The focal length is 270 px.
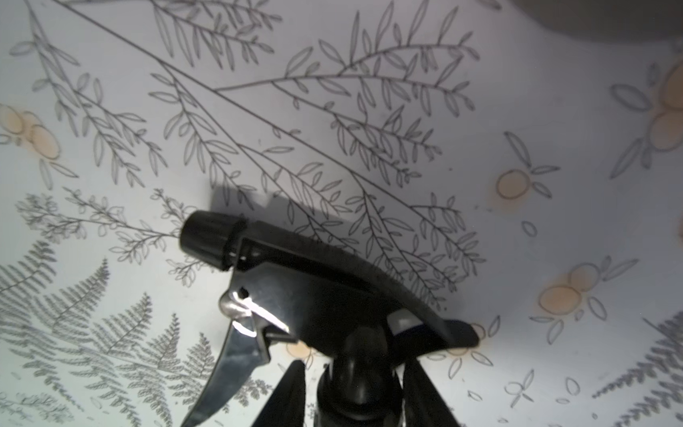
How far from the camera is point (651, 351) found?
0.287ft

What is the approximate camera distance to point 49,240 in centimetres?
10.3

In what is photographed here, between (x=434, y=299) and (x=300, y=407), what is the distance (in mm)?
55

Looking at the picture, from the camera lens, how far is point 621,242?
0.075m

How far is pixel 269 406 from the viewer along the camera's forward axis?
0.231 ft

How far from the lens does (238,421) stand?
0.435 ft

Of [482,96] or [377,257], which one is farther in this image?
[377,257]

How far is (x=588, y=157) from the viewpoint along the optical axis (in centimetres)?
6.8

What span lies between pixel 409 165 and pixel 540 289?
5.8 centimetres

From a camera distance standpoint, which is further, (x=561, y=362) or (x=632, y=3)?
(x=561, y=362)

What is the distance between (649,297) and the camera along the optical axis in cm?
8.0

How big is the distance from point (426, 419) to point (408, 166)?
0.060 meters

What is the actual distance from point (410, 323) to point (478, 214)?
0.126 ft

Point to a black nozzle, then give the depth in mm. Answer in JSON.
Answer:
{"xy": [317, 303], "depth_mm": 81}

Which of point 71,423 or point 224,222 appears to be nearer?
point 224,222

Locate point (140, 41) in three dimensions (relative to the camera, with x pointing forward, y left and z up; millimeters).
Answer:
(73, 52, 41)

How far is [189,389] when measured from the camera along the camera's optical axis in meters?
0.127

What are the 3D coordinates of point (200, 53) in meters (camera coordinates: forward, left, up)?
(0.072, 0.036, 0.038)
